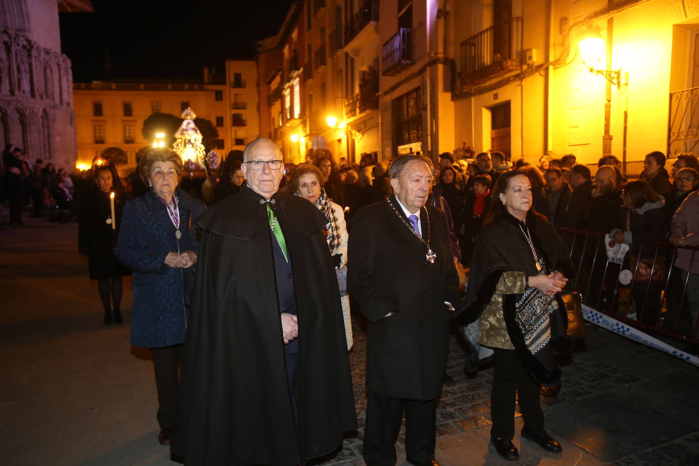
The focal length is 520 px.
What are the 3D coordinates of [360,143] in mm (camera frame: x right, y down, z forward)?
(481, -3947, 22906)

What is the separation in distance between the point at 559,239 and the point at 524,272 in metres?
0.45

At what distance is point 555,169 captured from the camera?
7516 mm

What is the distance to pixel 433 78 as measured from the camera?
14.6 meters

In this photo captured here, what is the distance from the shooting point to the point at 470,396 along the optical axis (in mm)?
4410

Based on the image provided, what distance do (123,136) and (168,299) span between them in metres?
64.9

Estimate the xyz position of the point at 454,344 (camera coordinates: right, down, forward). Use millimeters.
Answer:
(1160, 1239, 5781)

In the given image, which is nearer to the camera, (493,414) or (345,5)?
(493,414)

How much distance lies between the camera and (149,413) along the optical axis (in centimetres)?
425

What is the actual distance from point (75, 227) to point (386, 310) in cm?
1805

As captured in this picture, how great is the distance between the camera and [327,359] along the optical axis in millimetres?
2990

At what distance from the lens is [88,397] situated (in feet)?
14.9

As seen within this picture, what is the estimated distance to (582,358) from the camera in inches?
204

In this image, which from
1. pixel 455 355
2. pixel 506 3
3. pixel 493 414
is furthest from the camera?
pixel 506 3

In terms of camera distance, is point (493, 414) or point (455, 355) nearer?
point (493, 414)

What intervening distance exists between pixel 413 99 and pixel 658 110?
9142 millimetres

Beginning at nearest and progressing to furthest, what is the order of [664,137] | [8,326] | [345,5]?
[8,326] < [664,137] < [345,5]

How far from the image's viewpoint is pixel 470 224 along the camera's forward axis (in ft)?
26.8

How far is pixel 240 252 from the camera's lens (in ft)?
9.21

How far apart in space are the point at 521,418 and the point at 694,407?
137cm

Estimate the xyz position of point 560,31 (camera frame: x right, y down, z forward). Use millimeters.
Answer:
(4097, -3919, 10125)

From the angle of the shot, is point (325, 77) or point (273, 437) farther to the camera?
point (325, 77)

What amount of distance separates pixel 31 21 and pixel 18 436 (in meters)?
27.0
